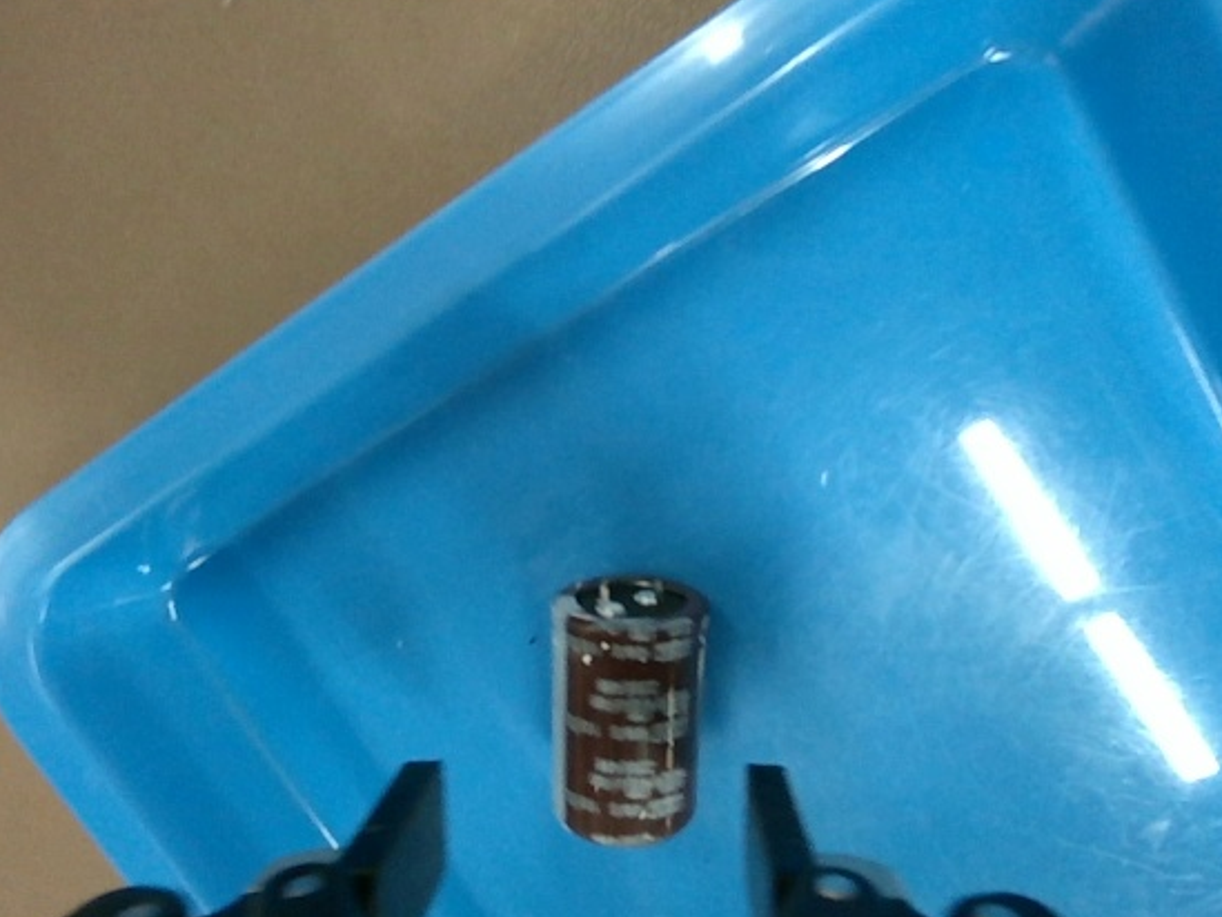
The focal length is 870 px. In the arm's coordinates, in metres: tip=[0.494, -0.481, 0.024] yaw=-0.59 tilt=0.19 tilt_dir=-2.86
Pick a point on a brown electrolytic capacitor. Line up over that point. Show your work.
Brown electrolytic capacitor: pixel (633, 708)
Going straight down, the gripper lands at: (591, 836)
Offset right in the picture ~ 0.009 m
Offset up in the picture ~ 0.029 m
Picture right, in the arm's axes = (cos(yaw), sin(yaw)) = (cos(-0.59), sin(-0.59)) = (0.831, -0.556)
Picture up, in the arm's axes = (-sin(yaw), cos(yaw)) = (0.556, 0.831)
Move = offset right * picture right + offset up * picture up = 0.009 * (0.831, -0.556) + 0.029 * (0.556, 0.831) = (0.024, 0.019) m
Target = tip + move = (0.494, -0.481) + (0.024, 0.019) = (0.518, -0.462) m
Distance to move = sqrt(0.024**2 + 0.019**2) = 0.031 m
Lined up to begin with (within 0.02 m)? 0.031 >= 0.02, so no
